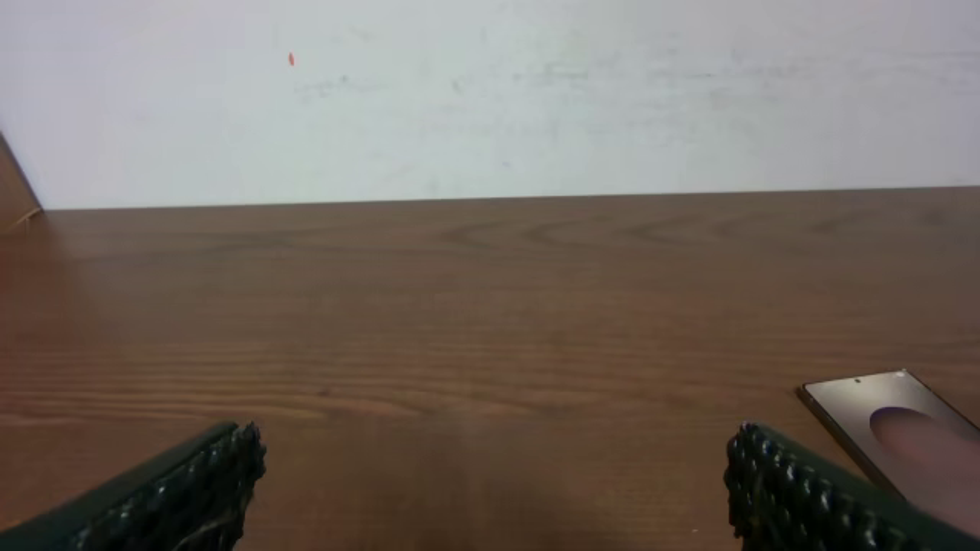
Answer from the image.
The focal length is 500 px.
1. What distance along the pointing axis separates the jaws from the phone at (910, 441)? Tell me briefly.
About 140 mm.
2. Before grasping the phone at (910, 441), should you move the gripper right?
yep
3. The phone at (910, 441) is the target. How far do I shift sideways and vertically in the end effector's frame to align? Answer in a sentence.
Move 237 mm to the right and 136 mm down.
